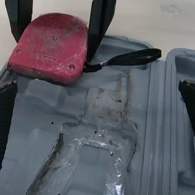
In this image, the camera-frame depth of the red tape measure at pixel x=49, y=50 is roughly 189 mm.
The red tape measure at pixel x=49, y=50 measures 55 mm across.
